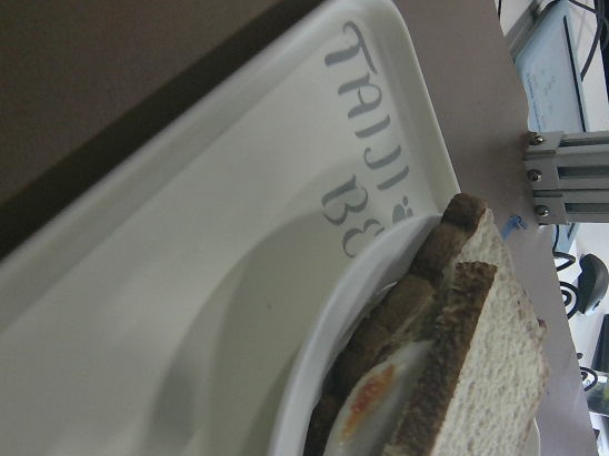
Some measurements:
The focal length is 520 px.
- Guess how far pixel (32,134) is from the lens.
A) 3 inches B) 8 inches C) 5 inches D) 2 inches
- C
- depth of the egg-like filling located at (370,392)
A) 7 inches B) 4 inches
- A
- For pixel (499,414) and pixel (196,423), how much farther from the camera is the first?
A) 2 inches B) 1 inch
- A
